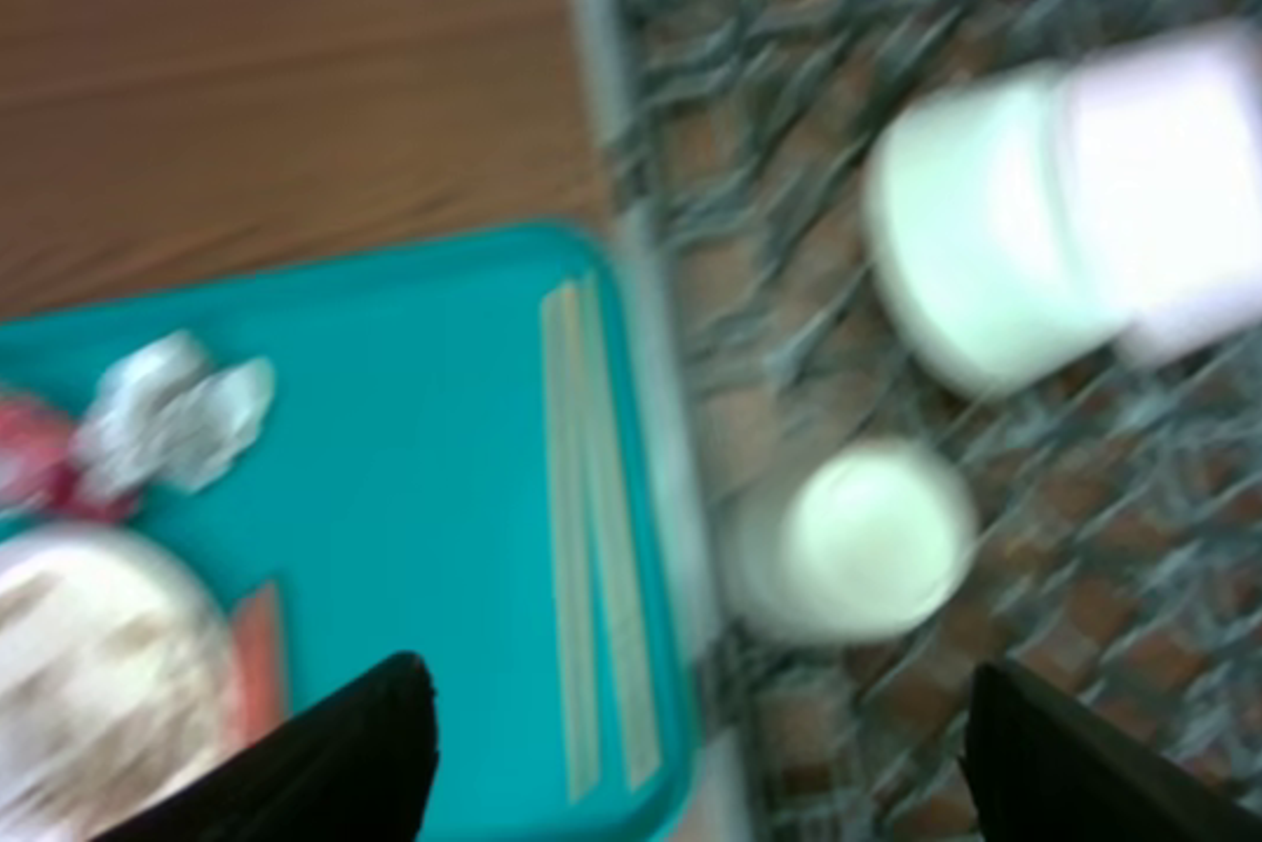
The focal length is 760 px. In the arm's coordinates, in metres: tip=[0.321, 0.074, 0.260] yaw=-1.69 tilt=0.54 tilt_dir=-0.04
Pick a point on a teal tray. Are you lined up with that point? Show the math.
Teal tray: at (381, 510)
Going straight down, the gripper lands at: (726, 557)
Offset right in the picture ≈ -0.172 m
Offset up in the picture ≈ 0.018 m
Picture right, in the arm's axes = (cos(yaw), sin(yaw)) = (cos(-1.69), sin(-1.69)) = (-0.119, -0.993)
Picture up, in the arm's axes = (-sin(yaw), cos(yaw)) = (0.993, -0.119)
Move = offset right · picture right + offset up · picture up = -0.172 · (-0.119, -0.993) + 0.018 · (0.993, -0.119) = (0.038, 0.169) m
New position = tip + move = (0.321, 0.074) + (0.038, 0.169) = (0.359, 0.243) m
Distance to move = √(0.038² + 0.169²) = 0.173 m
Lined up (within 0.02 m)? 0.173 ≥ 0.02, so no
